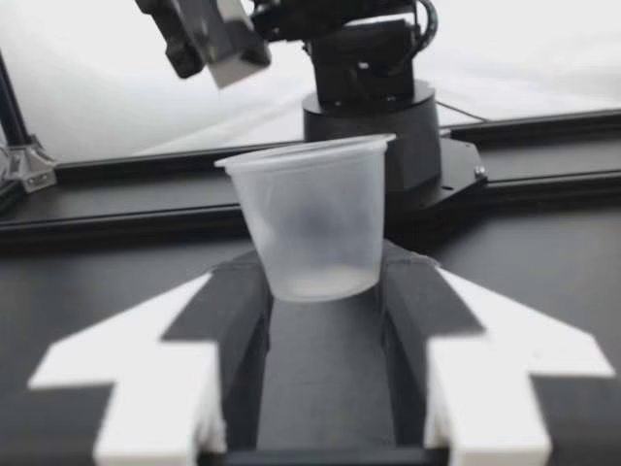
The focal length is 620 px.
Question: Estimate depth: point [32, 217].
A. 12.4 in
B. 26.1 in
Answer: B

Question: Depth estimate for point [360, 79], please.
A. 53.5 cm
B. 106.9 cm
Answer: A

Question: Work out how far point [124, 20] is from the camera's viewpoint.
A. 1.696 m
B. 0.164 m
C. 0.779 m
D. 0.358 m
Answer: C

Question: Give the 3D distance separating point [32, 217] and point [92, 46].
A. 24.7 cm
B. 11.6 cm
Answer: A

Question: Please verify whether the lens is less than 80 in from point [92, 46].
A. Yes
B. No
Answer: A

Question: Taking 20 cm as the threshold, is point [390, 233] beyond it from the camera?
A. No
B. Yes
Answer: B

